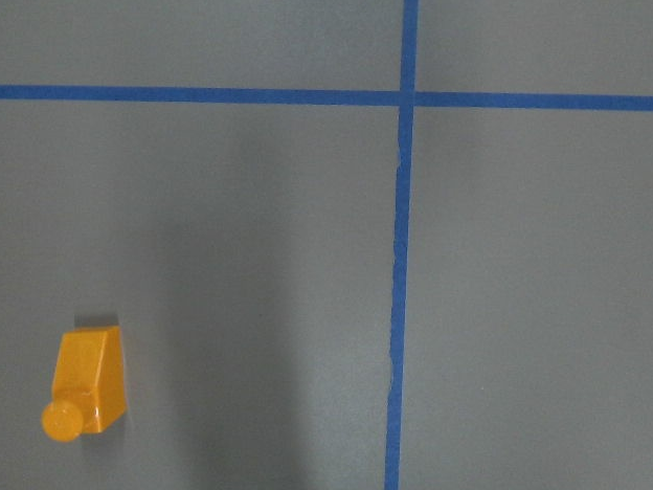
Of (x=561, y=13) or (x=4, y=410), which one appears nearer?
(x=561, y=13)

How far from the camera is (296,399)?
354 millimetres

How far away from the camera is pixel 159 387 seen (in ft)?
1.161

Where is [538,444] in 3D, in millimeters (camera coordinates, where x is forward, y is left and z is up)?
(354, -156, -146)

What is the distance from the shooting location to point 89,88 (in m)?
0.339

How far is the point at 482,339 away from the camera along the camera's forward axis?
1.146ft

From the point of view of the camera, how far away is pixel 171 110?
0.340 metres

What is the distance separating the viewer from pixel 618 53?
33.4cm

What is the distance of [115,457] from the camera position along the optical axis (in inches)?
14.08

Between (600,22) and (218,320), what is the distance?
0.340 meters

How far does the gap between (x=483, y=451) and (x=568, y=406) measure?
70 mm

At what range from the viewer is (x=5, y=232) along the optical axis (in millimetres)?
347

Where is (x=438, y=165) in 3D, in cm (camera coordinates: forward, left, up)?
(34.1, -7.9, 5.6)

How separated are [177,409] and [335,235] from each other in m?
0.174

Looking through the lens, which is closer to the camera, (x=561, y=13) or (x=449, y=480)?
(x=561, y=13)

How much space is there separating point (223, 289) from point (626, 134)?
305 millimetres

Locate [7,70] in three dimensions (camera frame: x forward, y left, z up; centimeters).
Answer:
(33.9, 22.5, 12.3)

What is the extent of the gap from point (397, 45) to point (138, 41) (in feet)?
0.592

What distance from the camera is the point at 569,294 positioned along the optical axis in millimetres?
347

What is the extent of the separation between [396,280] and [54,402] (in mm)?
238
